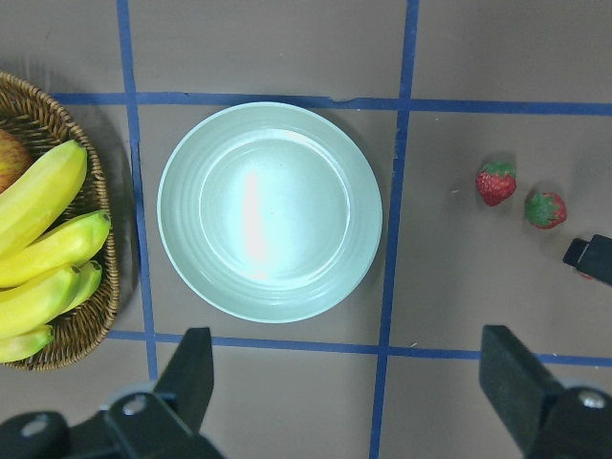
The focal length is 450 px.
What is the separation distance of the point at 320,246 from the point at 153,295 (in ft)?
0.583

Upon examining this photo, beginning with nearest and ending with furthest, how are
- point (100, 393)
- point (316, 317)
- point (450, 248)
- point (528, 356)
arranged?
point (528, 356)
point (450, 248)
point (316, 317)
point (100, 393)

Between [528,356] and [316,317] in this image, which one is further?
[316,317]

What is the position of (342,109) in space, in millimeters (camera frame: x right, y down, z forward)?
(25, -102, 385)

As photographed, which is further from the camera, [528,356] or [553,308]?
[553,308]

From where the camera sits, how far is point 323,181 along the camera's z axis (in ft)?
1.299

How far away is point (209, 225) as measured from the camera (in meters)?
0.412

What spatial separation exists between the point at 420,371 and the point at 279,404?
15.2cm

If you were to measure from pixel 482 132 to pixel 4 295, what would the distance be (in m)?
0.430

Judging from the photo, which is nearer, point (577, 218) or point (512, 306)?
point (577, 218)

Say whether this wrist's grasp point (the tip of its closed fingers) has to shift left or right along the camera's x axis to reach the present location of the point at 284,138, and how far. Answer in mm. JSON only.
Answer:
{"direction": "left", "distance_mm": 37}

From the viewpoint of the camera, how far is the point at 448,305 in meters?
0.430

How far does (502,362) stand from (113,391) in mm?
468

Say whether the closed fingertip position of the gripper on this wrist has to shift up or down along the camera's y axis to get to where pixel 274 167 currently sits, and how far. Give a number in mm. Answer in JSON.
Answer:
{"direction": "up", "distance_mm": 92}

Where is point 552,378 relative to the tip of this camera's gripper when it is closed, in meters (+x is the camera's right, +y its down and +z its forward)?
(0.048, -0.001, -0.048)

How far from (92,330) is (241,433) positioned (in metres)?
0.193

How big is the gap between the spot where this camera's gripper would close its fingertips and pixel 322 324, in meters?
0.290

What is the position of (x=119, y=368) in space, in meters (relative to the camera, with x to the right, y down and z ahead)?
(-0.207, 0.149, 0.474)

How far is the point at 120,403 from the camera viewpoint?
0.098m

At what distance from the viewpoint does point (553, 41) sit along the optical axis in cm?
36.0

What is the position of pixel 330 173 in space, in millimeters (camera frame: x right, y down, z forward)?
(15, -48, 392)

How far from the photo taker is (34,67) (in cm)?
39.2

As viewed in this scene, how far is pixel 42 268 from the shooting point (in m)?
0.373

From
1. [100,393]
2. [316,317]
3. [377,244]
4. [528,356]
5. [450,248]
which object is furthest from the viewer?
[100,393]

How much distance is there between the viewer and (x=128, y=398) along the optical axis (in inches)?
3.92

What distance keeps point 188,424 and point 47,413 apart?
33 mm

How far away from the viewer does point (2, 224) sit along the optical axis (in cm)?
34.3
